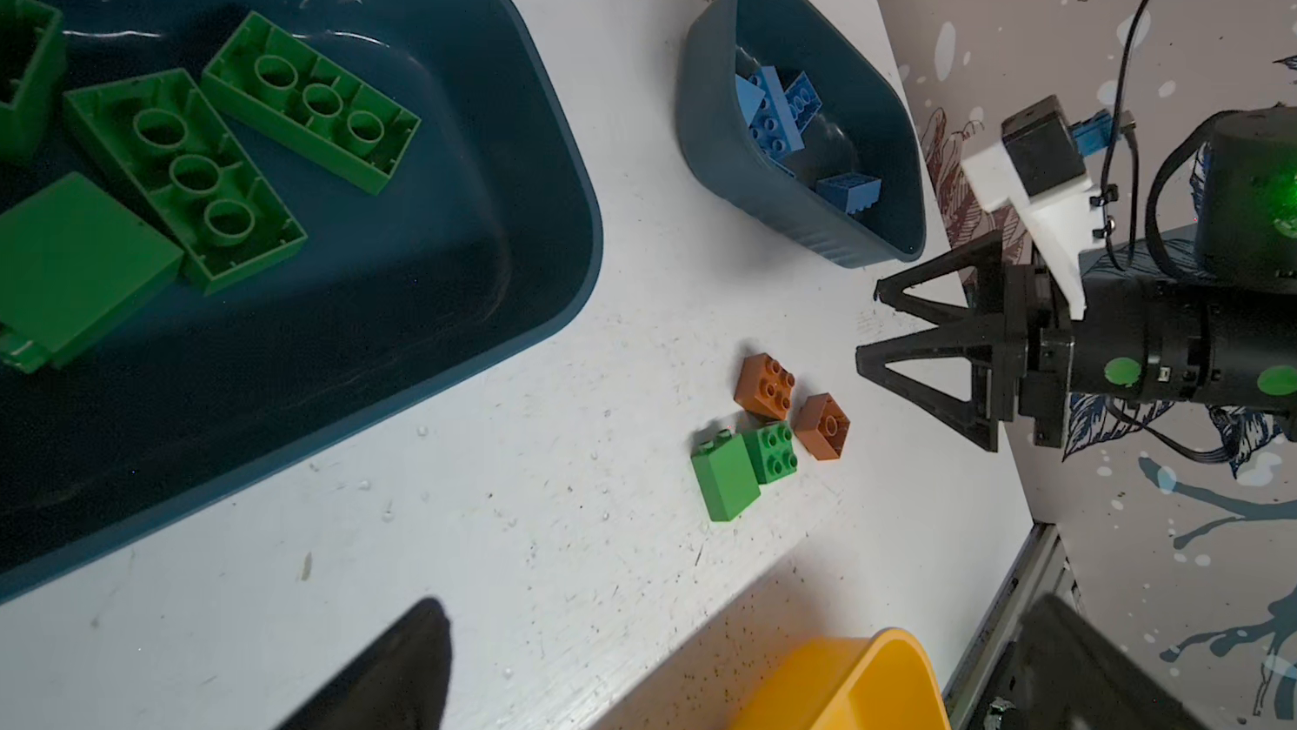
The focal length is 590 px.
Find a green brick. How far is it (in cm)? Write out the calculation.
Position in the image: (265, 81)
Opposite edges: (284, 144), (336, 65)
Apparent size = sqrt((336 - 284)^2 + (144 - 65)^2) = 95 px
Real size: about 3.6 cm
Distance = focal length * real size / apparent size = 590 * 3.6 / 95 = 22.4 cm
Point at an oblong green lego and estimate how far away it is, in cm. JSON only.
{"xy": [173, 161], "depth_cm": 18.9}
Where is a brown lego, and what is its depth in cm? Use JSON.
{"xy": [821, 422], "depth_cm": 41.5}
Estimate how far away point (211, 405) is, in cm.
19.9
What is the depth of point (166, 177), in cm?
19.4
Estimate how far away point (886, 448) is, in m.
0.505
